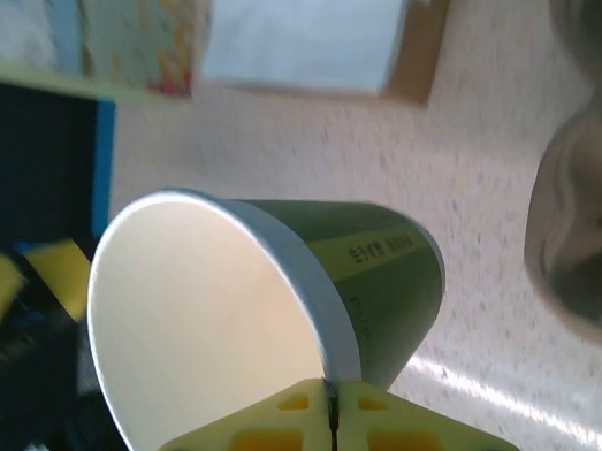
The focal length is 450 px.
Determine whether pixel (176, 166) is positioned farther from the camera than pixel (211, 22). Return a boolean. Answer: true
Is pixel (211, 45) more remote from the camera than pixel (447, 20)? Return a boolean. Answer: true
Guess how far pixel (269, 43) is from the lens. (in centimetres) Answer: 36.3
Is pixel (345, 182) in front of pixel (413, 307), as seen from the camera? Return a boolean. Answer: false
